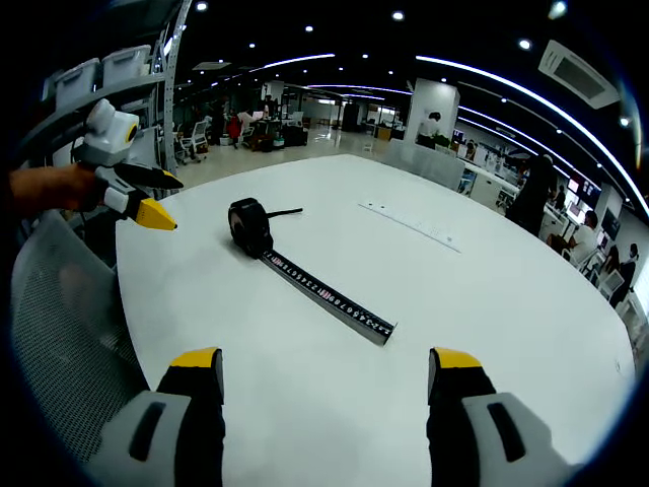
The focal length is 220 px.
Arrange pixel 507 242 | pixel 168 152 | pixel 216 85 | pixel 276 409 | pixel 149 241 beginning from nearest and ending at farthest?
pixel 276 409, pixel 149 241, pixel 507 242, pixel 168 152, pixel 216 85

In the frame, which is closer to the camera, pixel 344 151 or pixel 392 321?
pixel 392 321

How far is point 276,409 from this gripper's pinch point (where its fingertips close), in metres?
0.12

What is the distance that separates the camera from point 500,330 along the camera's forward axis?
0.869 feet

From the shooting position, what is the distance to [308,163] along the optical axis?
88.3 centimetres

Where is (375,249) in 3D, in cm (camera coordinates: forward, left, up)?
(41.2, -8.9, 0.2)

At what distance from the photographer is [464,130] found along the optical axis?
462.2 cm

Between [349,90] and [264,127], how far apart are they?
2.97m

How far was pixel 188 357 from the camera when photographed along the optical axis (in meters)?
0.08

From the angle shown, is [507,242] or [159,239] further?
[507,242]

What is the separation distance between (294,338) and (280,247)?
0.18m

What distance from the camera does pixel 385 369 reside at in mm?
216

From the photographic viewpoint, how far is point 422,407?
0.17m

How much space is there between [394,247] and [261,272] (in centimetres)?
26.5

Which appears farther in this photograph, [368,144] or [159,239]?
[368,144]

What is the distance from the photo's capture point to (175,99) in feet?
11.85

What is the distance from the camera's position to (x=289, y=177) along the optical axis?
0.70 m

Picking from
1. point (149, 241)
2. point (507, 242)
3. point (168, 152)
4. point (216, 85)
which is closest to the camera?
point (149, 241)

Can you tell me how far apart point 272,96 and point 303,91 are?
880 millimetres

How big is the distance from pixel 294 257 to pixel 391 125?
605.7 centimetres

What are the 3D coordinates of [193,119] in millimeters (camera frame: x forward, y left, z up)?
(3906, 3511, 3360)

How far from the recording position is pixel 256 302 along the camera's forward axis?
273 millimetres

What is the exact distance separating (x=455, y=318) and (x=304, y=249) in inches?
11.21

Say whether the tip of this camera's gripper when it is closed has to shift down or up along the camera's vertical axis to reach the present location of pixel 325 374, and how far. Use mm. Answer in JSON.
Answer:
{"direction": "down", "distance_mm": 74}

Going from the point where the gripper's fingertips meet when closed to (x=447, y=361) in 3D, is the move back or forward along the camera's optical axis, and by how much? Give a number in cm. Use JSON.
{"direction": "back", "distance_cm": 3.9}

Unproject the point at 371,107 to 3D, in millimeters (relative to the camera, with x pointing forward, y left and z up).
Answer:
(5087, -1190, 4101)

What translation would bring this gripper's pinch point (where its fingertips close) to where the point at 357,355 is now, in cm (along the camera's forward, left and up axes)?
(10.4, -2.8, -6.2)
